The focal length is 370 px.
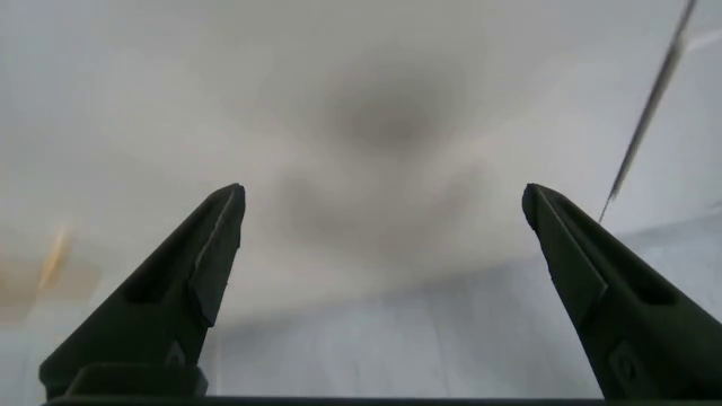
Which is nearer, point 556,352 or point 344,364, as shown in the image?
point 556,352

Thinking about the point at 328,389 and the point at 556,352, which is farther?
the point at 328,389

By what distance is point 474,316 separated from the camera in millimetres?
702

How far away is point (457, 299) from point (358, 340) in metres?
0.235

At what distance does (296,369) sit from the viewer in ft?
2.803

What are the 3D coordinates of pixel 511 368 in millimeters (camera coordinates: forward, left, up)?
(646, -266, -291)

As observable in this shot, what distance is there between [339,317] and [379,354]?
0.124 metres

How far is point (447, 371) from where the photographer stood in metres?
0.696

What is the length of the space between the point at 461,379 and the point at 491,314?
0.131 meters

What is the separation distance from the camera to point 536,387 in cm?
61.9

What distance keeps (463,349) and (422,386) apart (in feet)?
0.351

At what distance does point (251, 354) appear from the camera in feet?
3.051

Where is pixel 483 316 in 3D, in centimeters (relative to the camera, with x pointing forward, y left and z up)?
(69.4, -23.2, -21.4)

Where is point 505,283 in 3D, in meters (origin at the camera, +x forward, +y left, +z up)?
(0.691, -0.273, -0.152)

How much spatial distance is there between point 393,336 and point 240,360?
16.75 inches

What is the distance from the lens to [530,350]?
0.640m

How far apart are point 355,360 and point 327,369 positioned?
74 mm

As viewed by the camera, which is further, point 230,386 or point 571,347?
point 230,386

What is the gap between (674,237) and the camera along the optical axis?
58.6 cm

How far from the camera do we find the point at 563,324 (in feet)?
2.055

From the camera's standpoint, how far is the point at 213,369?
904mm
